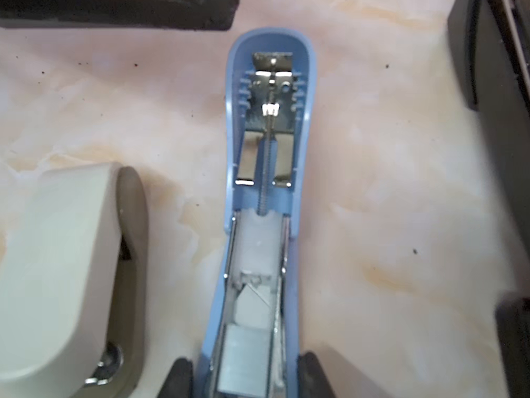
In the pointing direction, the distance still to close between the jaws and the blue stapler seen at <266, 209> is 3.0 cm.
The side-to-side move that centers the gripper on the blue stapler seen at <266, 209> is 0.9 cm right.
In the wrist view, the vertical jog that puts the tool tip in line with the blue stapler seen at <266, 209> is 3.0 cm up.
